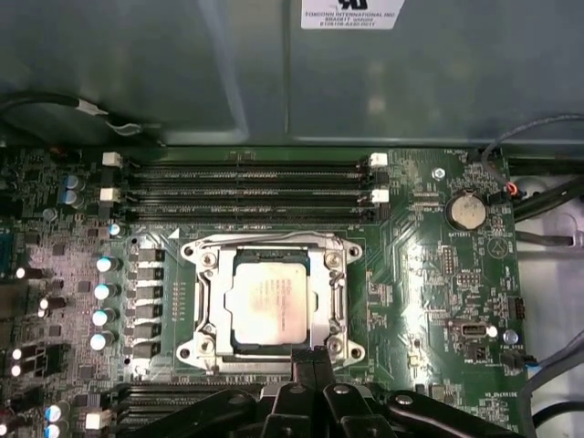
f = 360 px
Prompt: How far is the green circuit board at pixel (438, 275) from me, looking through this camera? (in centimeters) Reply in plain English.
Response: The green circuit board at pixel (438, 275) sits 20.7 centimeters from the camera.

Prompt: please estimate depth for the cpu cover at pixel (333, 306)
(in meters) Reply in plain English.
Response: The z-distance from the camera to the cpu cover at pixel (333, 306) is 0.197 meters.

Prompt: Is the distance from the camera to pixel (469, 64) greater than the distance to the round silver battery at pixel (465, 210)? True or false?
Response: false

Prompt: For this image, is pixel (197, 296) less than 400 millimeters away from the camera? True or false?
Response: true

